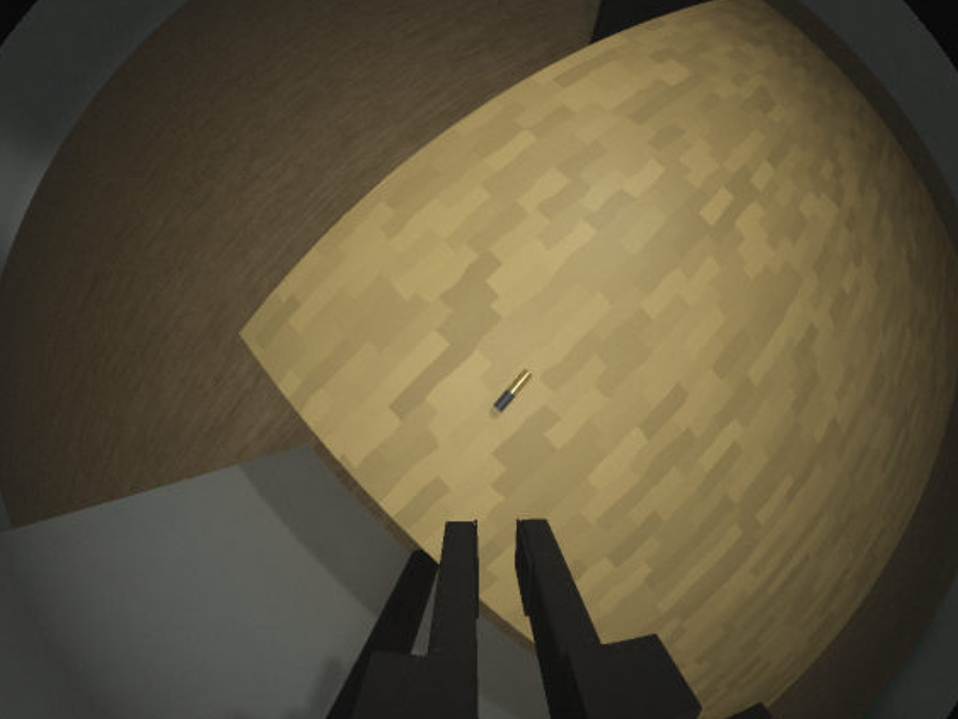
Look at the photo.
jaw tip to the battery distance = 193 millimetres.
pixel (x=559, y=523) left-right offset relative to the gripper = 77 millimetres right.
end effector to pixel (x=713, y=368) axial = 185 millimetres.
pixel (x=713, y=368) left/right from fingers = 243 millimetres right.
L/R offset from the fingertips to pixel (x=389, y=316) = 89 millimetres left.
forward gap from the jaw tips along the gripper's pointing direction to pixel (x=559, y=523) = 180 millimetres.
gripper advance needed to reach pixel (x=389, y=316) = 211 millimetres.
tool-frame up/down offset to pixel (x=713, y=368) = 66 millimetres up.
